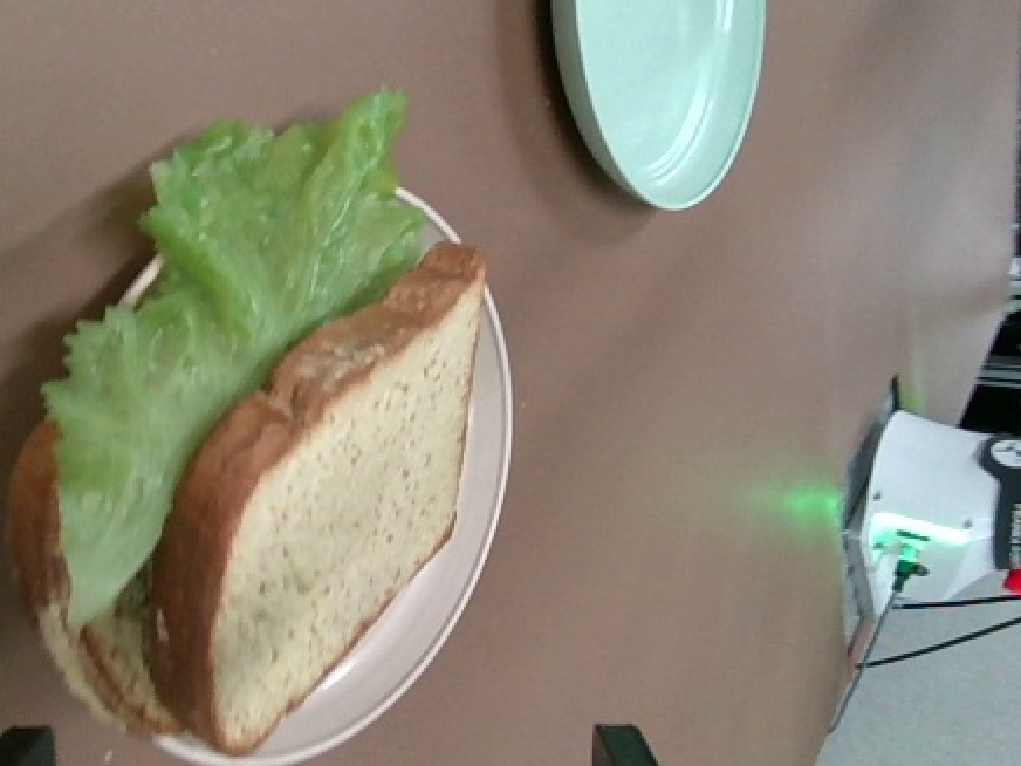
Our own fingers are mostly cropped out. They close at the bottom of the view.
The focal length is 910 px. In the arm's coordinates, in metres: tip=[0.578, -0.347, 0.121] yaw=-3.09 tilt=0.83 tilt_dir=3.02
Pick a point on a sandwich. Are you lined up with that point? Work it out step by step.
Sandwich: pixel (319, 511)
Where the gripper would land if it went straight down: (83, 606)
Gap right in the picture ≈ 0.059 m
Gap up in the picture ≈ 0.014 m
Picture right, in the arm's axes = (cos(yaw), sin(yaw)) = (cos(-3.09), sin(-3.09)) = (-0.999, -0.052)
Picture up, in the arm's axes = (-sin(yaw), cos(yaw)) = (0.052, -0.999)
Move = gap right × picture right + gap up × picture up = 0.059 × (-0.999, -0.052) + 0.014 × (0.052, -0.999) = (-0.058, -0.017) m
Goal = tip + move = (0.578, -0.347) + (-0.058, -0.017) = (0.520, -0.364) m
Length of the move = √((-0.058)² + (-0.017)²) = 0.060 m
Lined up (within 0.02 m)? 0.060 ≥ 0.02, so no
